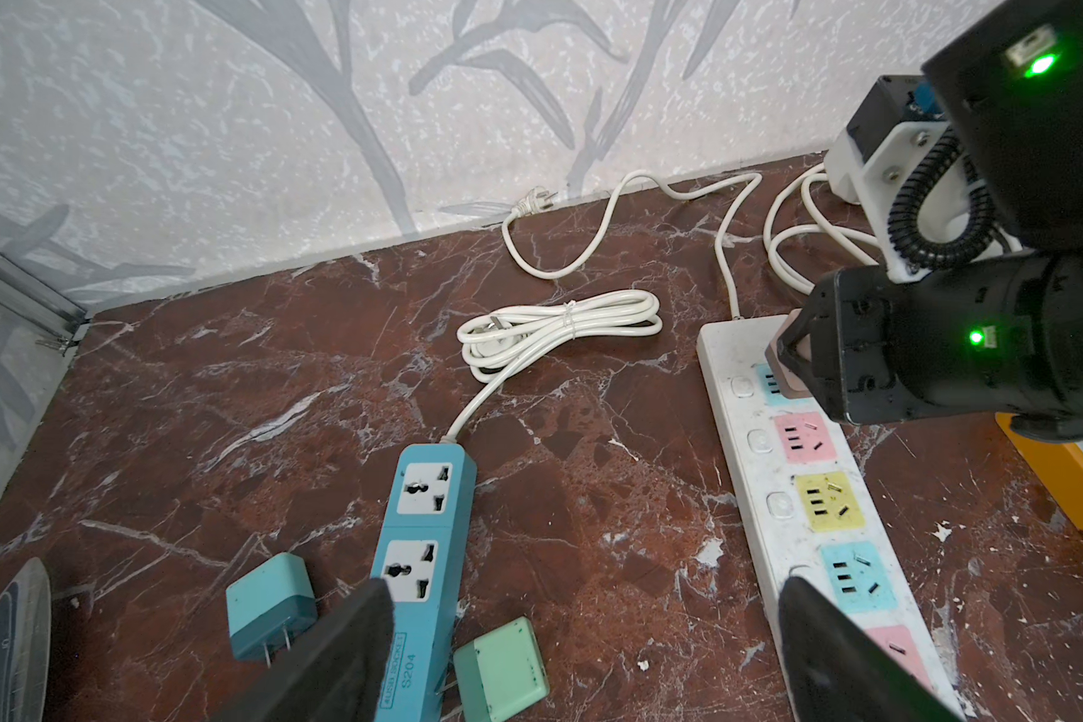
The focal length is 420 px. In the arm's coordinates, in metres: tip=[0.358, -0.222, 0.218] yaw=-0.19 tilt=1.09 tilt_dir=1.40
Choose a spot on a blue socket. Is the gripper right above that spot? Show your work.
Blue socket: pixel (767, 381)
Spot straight below the gripper: (599, 658)
Gap right in the image ≈ 0.135 m
Gap up in the image ≈ 0.161 m
Image right, in the arm's axes = (cos(yaw), sin(yaw)) = (cos(-0.19), sin(-0.19)) = (0.982, -0.189)
Image up, in the arm's axes = (-sin(yaw), cos(yaw)) = (0.189, 0.982)
Move = gap right × image right + gap up × image up = 0.135 × (0.982, -0.189) + 0.161 × (0.189, 0.982) = (0.163, 0.133) m
New position = tip + move = (0.358, -0.222) + (0.163, 0.133) = (0.521, -0.089) m
Distance to move = √(0.163² + 0.133²) = 0.210 m
Lined up (within 0.02 m)? 0.210 ≥ 0.02, so no
